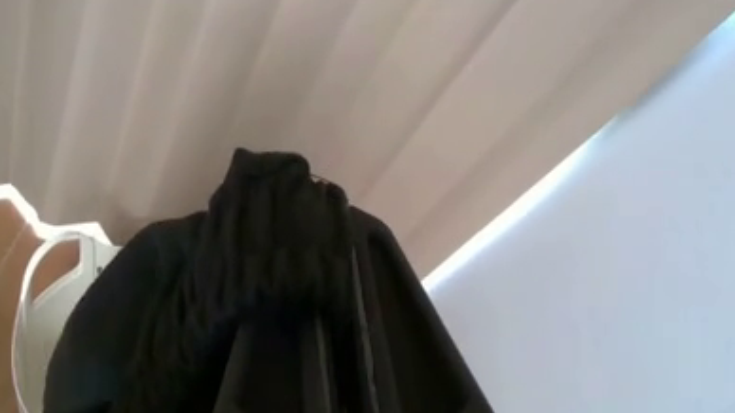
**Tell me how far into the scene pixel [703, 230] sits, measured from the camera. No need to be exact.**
Around 75 centimeters

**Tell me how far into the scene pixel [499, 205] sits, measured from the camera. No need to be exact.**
Around 115 centimeters

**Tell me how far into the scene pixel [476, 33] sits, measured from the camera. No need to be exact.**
Around 92 centimeters

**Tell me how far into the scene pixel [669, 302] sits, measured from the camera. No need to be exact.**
Around 74 centimeters

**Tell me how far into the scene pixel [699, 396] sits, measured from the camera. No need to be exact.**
Around 64 centimeters

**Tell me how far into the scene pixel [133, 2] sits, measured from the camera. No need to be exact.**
Around 91 centimeters

